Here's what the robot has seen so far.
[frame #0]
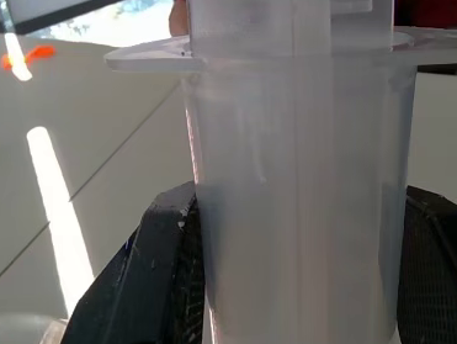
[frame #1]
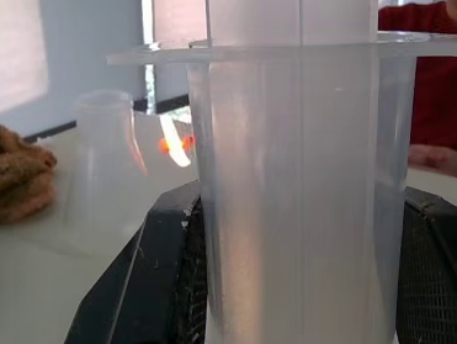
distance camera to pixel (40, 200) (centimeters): 47.3
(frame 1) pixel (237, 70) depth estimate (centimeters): 7.3
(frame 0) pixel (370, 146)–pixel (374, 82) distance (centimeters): 1.0
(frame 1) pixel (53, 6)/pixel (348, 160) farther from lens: pixel (53, 6)
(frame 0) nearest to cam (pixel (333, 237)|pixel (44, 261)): pixel (333, 237)
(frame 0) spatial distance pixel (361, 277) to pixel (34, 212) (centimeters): 33.6
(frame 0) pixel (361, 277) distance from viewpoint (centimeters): 8.4
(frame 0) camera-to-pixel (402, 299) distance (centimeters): 8.7
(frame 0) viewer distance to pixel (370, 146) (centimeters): 7.7
